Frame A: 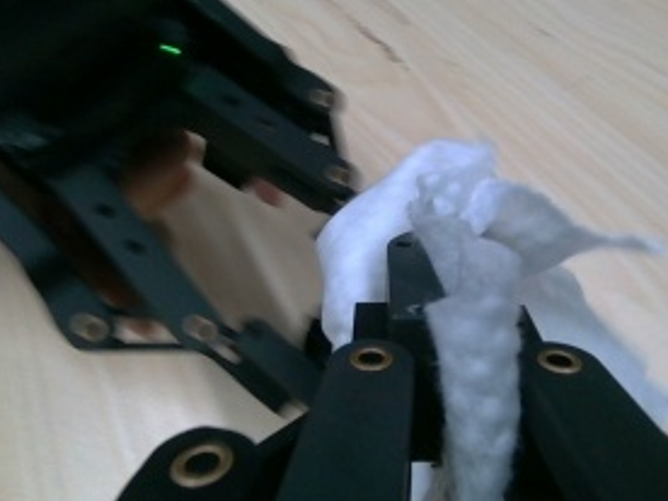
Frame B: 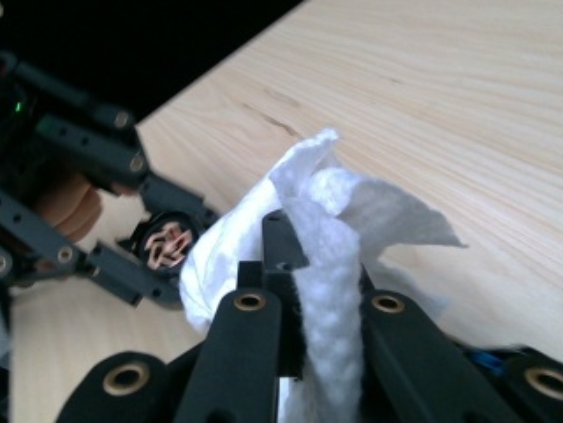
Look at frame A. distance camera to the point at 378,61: 28 cm
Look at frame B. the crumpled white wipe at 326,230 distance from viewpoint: 8 cm
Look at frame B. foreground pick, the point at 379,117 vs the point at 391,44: the point at 379,117
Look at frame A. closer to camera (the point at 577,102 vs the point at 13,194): the point at 13,194
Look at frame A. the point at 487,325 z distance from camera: 7 cm
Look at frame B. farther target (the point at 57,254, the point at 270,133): the point at 270,133
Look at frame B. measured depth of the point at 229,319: 6 cm
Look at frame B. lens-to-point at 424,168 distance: 23 cm
